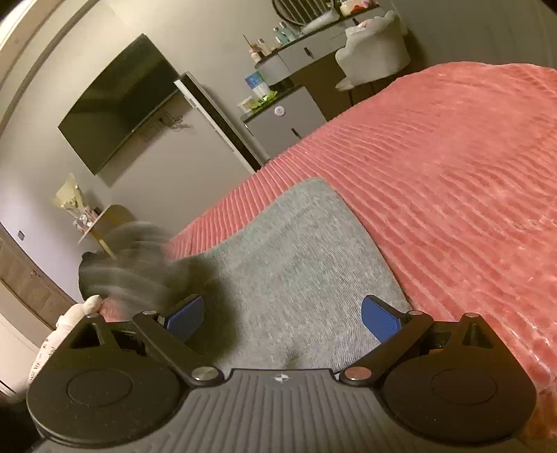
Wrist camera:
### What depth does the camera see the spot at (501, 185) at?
188 millimetres.

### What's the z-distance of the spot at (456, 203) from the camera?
214 millimetres.

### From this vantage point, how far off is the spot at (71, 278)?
2021 millimetres.

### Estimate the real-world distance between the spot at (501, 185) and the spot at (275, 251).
252 millimetres.

